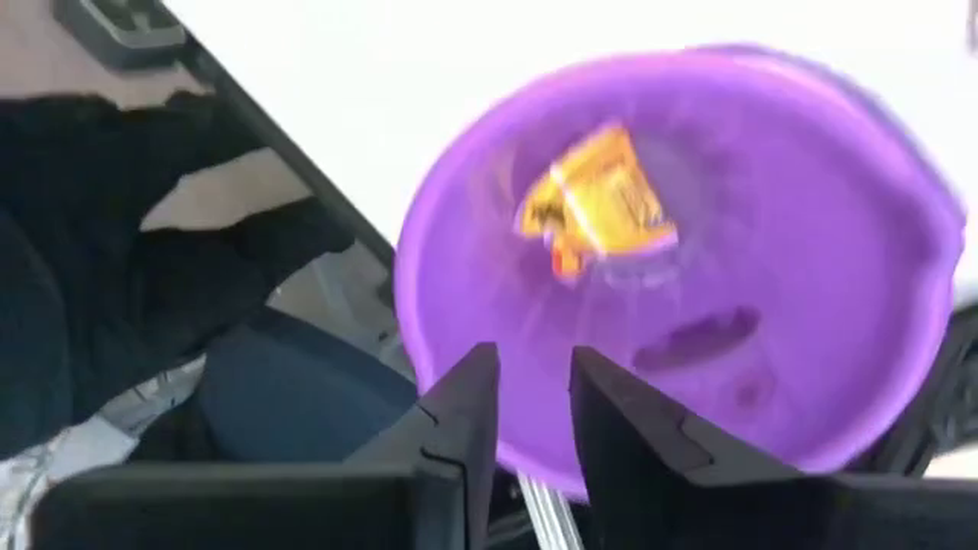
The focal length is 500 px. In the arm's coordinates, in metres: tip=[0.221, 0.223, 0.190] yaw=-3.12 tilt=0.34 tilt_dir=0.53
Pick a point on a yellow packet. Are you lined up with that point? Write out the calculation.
Yellow packet: pixel (592, 207)
Going straight down, the gripper lands at: (615, 150)
Gap right in the image ≈ -0.009 m
Gap up in the image ≈ -0.031 m
Image right, in the arm's axes = (cos(yaw), sin(yaw)) = (cos(-3.12), sin(-3.12)) = (-1.000, -0.022)
Image up, in the arm's axes = (-sin(yaw), cos(yaw)) = (0.022, -1.000)
Move = gap right · image right + gap up · image up = -0.009 · (-1.000, -0.022) + (-0.031) · (0.022, -1.000) = (0.008, 0.031) m
Target = tip + move = (0.221, 0.223) + (0.008, 0.031) = (0.229, 0.254) m
Length of the move = √(0.008² + 0.031²) = 0.032 m
Lined up (within 0.02 m)? 0.032 ≥ 0.02, so no
